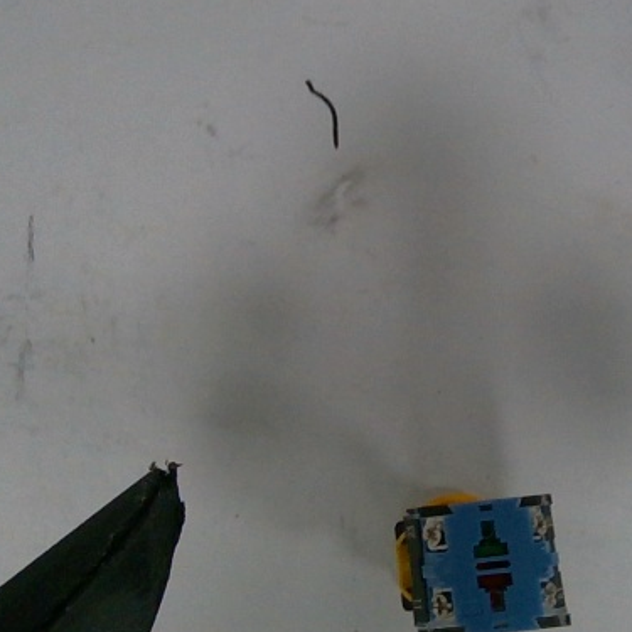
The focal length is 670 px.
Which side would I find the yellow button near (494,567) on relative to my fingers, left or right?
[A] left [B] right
B
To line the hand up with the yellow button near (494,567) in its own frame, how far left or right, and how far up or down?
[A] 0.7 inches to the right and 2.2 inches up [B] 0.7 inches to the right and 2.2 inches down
B
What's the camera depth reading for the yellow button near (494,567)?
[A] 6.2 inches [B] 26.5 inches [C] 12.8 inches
A
